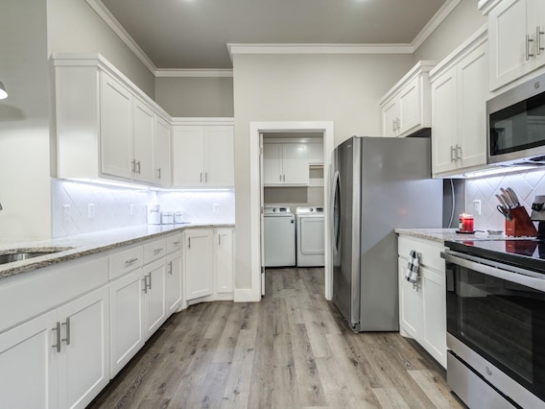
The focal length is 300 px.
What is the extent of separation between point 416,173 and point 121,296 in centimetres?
242

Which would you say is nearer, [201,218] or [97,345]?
[97,345]

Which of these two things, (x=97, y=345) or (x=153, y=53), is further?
(x=153, y=53)

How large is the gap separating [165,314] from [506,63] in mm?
3084

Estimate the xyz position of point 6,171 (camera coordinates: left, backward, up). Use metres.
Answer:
(1.82, -2.14, 0.23)

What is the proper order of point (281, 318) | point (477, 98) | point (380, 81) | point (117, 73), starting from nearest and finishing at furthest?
point (477, 98) → point (117, 73) → point (281, 318) → point (380, 81)

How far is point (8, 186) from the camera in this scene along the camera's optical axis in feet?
7.03

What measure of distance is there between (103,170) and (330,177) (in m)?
2.22

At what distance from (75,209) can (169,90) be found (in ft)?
7.58

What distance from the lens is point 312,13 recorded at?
289 cm

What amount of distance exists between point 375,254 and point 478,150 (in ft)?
3.66

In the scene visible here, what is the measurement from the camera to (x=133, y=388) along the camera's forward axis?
1903 millimetres

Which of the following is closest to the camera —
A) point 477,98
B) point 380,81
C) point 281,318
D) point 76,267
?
point 76,267

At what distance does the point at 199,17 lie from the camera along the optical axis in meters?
2.95

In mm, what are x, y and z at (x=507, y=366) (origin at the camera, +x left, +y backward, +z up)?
(-1031, -1304, -710)

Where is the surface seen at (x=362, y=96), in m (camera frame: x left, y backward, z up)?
(-1.05, -3.53, 1.27)

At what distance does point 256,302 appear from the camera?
3.47 metres

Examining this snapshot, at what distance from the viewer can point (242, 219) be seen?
138 inches

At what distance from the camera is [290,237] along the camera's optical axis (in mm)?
5407

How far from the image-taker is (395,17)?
296cm

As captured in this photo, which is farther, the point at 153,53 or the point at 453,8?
the point at 153,53

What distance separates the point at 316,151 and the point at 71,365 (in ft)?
16.3

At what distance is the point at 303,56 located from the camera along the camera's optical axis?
139 inches
